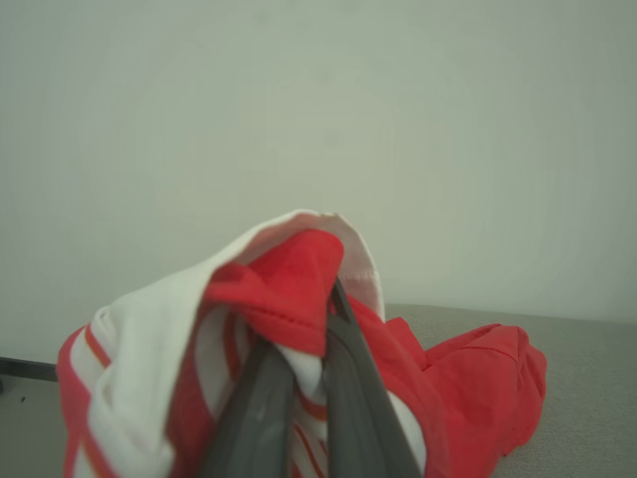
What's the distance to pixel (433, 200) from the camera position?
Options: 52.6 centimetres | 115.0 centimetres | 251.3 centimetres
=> 52.6 centimetres
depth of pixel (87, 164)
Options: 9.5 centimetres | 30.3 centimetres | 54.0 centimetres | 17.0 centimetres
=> 54.0 centimetres
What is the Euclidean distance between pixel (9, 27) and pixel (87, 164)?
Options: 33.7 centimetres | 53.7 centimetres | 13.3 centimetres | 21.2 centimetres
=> 21.2 centimetres
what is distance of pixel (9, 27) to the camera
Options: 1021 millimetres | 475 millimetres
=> 475 millimetres
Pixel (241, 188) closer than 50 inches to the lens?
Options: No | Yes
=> Yes
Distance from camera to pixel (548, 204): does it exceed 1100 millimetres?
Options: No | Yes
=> No
